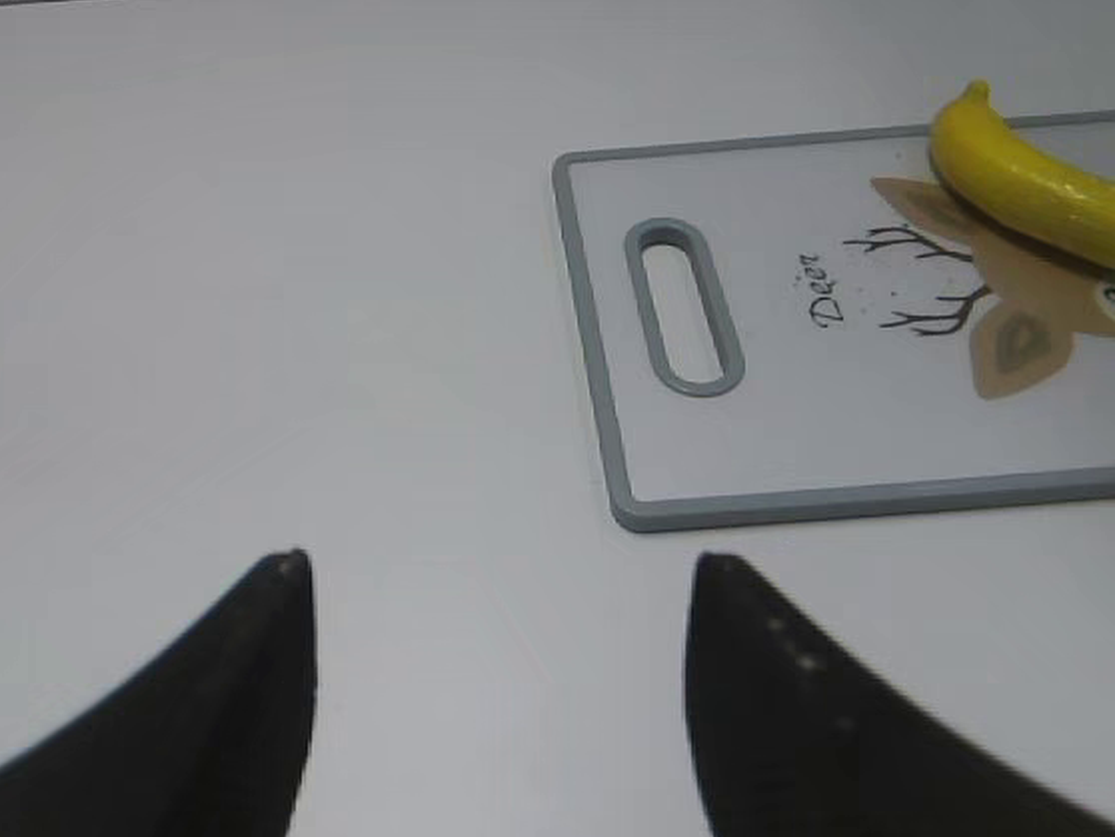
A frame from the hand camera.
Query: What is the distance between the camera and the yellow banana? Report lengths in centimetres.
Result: around 45.3 cm
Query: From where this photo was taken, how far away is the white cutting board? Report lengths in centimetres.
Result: around 42.4 cm
